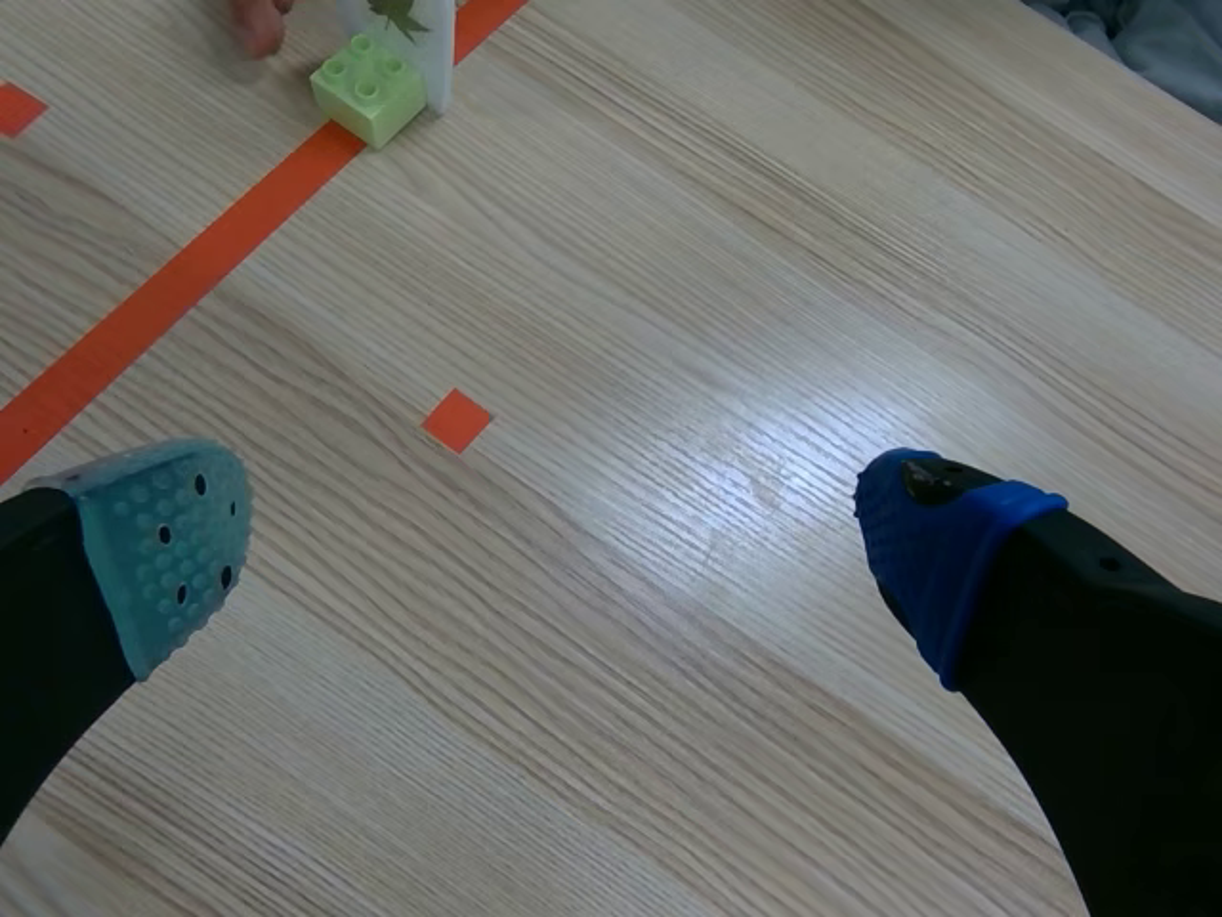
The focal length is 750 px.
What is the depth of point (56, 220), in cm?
28.3
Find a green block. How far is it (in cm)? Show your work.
Pixel: (367, 90)
Edges: (338, 120), (399, 60)
Size in the image = √((399 − 338)² + (120 − 60)²) = 86 px
Real size ≈ 3.6 cm
Depth = focal length × real size ÷ size in the image = 750 × 3.6 ÷ 86 = 31.4 cm
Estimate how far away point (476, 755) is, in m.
0.25
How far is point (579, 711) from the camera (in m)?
0.26
